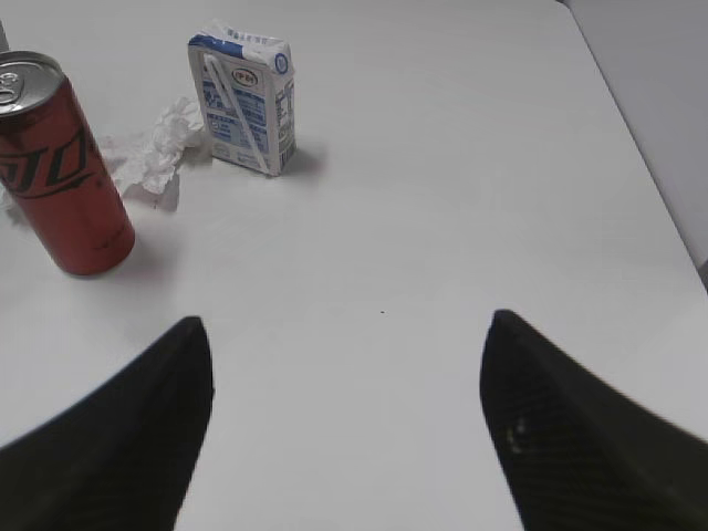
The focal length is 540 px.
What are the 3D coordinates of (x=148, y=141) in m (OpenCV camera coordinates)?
(-0.177, -0.089, 0.466)

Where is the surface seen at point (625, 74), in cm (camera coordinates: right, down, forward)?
(25.9, -16.4, 52.8)

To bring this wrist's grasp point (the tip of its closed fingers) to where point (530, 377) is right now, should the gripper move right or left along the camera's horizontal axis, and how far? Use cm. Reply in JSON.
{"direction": "right", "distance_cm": 3.2}

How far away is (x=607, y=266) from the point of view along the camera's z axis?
0.407 meters

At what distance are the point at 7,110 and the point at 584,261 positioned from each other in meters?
0.380

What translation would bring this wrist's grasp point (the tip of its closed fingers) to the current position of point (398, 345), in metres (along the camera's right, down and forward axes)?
(0.029, 0.041, 0.237)

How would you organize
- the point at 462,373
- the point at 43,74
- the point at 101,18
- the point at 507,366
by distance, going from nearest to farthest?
the point at 507,366
the point at 43,74
the point at 462,373
the point at 101,18

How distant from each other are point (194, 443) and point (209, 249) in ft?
0.992

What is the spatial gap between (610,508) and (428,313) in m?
0.306

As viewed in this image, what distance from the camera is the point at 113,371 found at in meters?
0.338

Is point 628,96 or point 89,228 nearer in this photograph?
point 89,228

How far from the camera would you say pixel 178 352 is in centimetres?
9.9

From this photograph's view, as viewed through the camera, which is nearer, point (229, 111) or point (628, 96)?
point (229, 111)

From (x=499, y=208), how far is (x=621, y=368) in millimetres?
149

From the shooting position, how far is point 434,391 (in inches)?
13.35

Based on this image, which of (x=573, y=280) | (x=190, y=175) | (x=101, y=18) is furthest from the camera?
(x=101, y=18)

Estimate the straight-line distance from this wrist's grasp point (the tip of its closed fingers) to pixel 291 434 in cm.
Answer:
21.8

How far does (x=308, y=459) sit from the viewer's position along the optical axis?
310 mm

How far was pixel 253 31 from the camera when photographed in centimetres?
58.1

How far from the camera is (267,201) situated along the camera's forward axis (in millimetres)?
431

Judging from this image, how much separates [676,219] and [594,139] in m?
0.101

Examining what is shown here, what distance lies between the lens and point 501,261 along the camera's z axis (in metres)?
0.405

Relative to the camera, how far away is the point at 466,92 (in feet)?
1.744

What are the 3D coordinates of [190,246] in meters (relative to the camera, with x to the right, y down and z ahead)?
(-0.122, 0.001, 0.401)

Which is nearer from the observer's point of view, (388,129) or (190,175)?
(190,175)

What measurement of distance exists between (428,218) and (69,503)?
1.251 feet

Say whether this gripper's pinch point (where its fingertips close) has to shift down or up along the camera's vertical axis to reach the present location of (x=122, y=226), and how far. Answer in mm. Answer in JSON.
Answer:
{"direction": "up", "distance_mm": 38}
